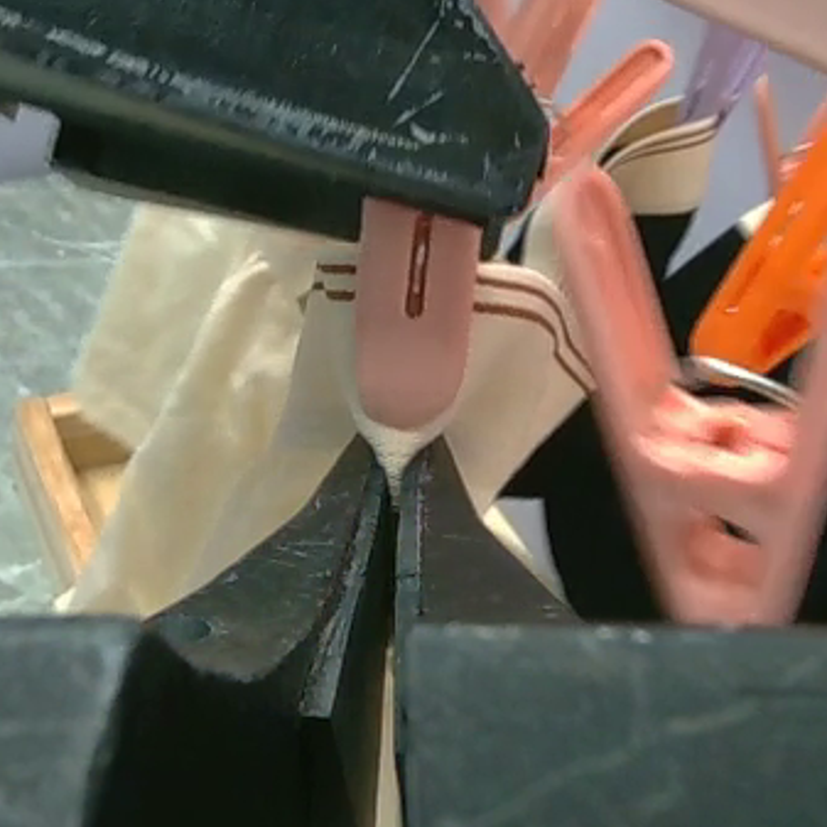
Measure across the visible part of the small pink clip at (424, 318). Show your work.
Actual size: about 1.5 cm
Opposite edges: (357, 311), (470, 323)
Size in the image = sqrt((470 - 357)^2 + (323 - 311)^2) = 114 px
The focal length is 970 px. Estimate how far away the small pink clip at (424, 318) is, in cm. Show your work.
Distance = focal length * actual size / size in the image = 970 * 1.5 / 114 = 12.8 cm
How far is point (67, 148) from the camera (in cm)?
17.1
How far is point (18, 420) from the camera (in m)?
0.516
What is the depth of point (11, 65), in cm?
9.0
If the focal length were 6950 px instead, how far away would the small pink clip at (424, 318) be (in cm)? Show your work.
Distance = focal length * actual size / size in the image = 6950 * 1.5 / 114 = 91.4 cm
